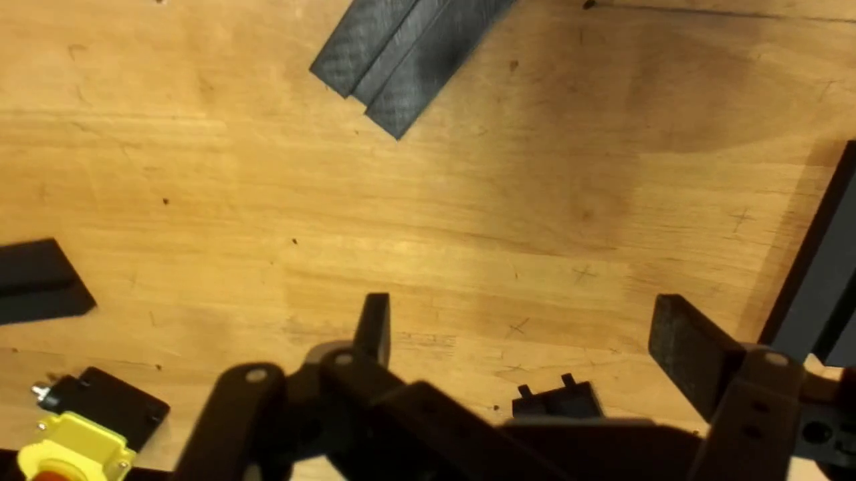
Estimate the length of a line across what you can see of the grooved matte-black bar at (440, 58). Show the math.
Actual size ≈ 2.5 cm
Edges: (418, 40), (456, 71)
Apparent size = √((456 - 418)² + (71 - 40)²) = 49 px
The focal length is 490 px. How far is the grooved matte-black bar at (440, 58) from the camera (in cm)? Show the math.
Depth = focal length · actual size / apparent size = 490 · 2.5 / 49 = 25.0 cm
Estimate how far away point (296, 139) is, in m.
0.309
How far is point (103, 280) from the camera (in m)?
0.384
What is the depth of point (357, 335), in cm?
12.9
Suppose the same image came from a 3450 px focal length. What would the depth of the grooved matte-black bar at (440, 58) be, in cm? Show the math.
Depth = focal length · actual size / apparent size = 3450 · 2.5 / 49 = 176.0 cm
